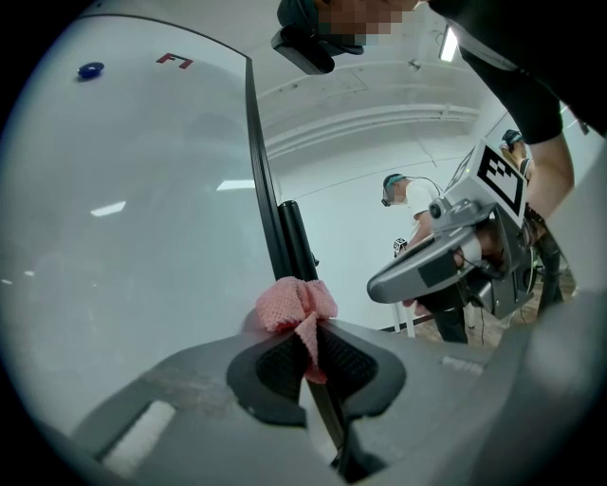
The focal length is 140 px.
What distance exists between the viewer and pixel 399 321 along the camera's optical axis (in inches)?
62.42

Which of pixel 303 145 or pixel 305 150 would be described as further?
pixel 305 150

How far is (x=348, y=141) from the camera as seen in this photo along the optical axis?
79.01 inches

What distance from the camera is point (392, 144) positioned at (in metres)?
1.776

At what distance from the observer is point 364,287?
5.883 ft

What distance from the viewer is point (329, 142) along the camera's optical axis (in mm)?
2108

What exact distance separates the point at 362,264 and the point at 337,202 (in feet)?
3.048

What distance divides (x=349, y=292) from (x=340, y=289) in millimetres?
123

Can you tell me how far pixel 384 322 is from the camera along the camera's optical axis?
167.6cm

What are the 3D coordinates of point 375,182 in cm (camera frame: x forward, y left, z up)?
(181.7, -99.8, 88.1)

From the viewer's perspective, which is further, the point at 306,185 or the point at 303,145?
the point at 306,185

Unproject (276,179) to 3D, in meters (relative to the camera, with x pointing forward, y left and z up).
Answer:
(2.332, 0.486, 1.128)

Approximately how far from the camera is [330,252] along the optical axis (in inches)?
77.10

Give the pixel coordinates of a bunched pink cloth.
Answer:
(294, 307)

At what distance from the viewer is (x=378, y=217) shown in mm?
1779

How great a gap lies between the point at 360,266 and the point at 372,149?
1.801m

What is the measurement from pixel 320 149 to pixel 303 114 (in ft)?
2.486
